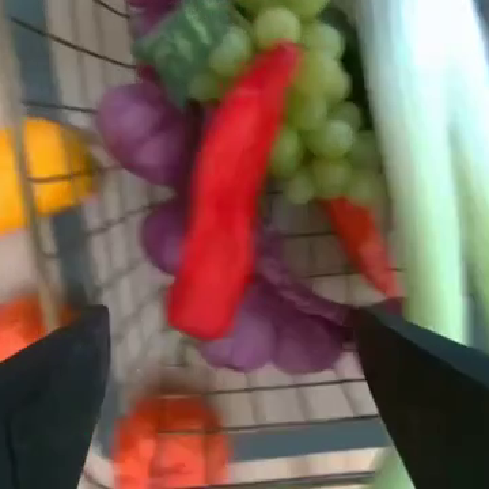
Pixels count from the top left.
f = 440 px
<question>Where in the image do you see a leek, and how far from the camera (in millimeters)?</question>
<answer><419, 177>, 177 mm</answer>
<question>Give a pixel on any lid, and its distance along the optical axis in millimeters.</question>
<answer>I'd need a view that shows the lid, and this one doesn't.</answer>
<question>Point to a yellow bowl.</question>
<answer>This image doesn't seem to have a yellow bowl in it.</answer>
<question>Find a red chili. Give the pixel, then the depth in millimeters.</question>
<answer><226, 184>, 171 mm</answer>
